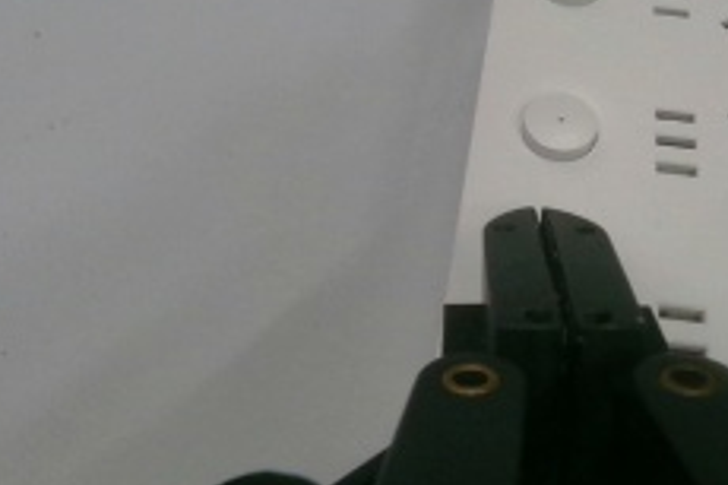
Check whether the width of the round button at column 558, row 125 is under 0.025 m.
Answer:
Yep
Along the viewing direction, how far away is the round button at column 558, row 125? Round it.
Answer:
0.13 m
